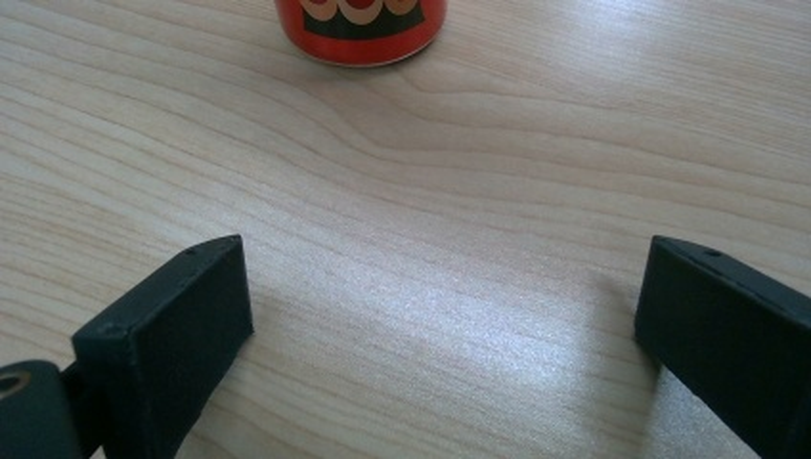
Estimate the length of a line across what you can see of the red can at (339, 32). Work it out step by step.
Actual span ~ 4.8 cm
Opposite edges: (285, 32), (437, 32)
Span in pixels = 437 - 285 = 152 px
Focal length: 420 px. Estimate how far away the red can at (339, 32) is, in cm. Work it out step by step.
Depth = focal length * actual span / span in pixels = 420 * 4.8 / 152 = 13.3 cm
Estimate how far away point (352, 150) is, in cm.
12.2
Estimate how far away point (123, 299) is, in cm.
6.3
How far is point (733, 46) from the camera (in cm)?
14.2
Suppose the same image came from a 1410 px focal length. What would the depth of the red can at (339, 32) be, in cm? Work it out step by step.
Depth = focal length * actual span / span in pixels = 1410 * 4.8 / 152 = 44.5 cm
